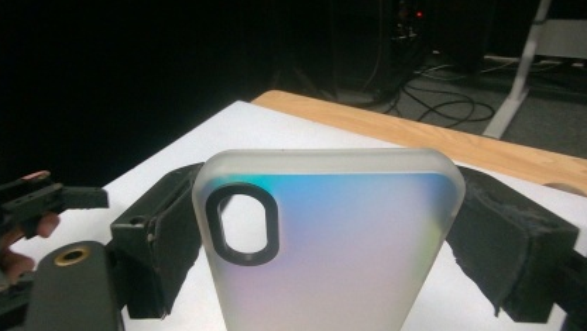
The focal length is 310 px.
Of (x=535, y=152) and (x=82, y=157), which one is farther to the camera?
(x=82, y=157)

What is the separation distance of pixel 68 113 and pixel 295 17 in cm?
101.4

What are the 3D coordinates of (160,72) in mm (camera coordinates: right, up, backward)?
(-468, 327, -1067)

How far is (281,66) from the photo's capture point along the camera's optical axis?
1540 mm

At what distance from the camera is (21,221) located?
10.79 inches

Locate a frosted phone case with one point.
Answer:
(325, 244)

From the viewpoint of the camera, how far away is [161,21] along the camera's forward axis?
3.368 ft

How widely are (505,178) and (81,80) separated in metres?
1.01

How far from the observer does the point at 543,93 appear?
1.52 metres

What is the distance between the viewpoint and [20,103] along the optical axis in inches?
29.62

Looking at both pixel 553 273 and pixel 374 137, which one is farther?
pixel 374 137

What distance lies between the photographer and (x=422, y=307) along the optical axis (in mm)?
270

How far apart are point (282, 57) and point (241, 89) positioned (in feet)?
0.87

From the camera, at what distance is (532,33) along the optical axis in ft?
4.18

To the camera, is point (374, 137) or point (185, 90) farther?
point (185, 90)

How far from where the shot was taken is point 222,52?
4.239 feet

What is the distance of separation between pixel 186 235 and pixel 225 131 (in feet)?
1.59

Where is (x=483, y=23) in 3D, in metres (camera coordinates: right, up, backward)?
(0.862, 0.648, -1.390)
